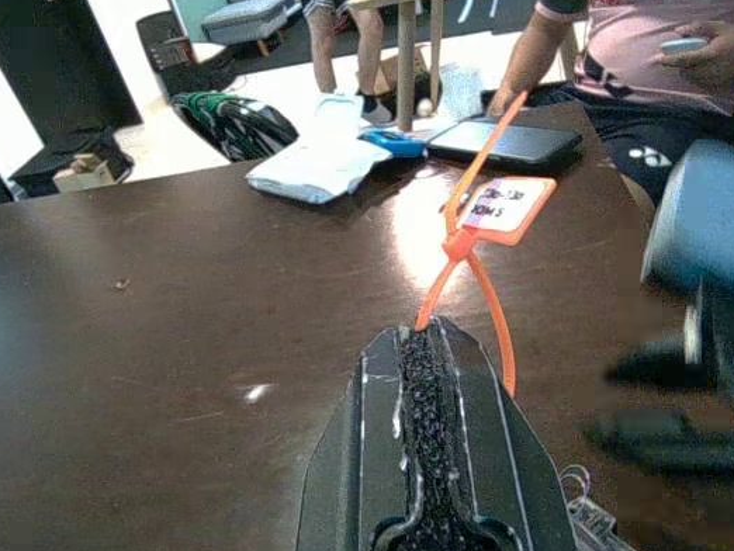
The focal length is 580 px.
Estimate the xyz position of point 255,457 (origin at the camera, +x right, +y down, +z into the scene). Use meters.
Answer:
(-0.066, 0.108, 0.336)

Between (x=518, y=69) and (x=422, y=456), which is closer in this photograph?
(x=422, y=456)

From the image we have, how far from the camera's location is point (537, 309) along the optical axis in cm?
38.7

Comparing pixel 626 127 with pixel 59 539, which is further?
pixel 626 127

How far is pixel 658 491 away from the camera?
0.267 meters

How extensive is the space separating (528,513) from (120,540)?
1.026 feet

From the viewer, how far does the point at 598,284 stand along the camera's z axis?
395 millimetres

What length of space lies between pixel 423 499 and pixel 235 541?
263 millimetres

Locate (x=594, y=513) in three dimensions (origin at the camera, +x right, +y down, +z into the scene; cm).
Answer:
(10.2, 10.8, 26.0)

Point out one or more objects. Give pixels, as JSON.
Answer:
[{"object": "small white tag", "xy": [505, 205]}, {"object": "keys", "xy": [603, 536]}]

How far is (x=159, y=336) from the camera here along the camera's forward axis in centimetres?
46.0

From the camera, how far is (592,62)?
989mm

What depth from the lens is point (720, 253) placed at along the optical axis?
176 millimetres

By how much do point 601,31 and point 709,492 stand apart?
0.923m

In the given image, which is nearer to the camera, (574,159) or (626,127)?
(574,159)

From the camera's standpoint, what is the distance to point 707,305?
0.606 ft

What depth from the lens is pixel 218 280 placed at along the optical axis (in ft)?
1.676

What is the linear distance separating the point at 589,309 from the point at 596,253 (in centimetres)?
6.4
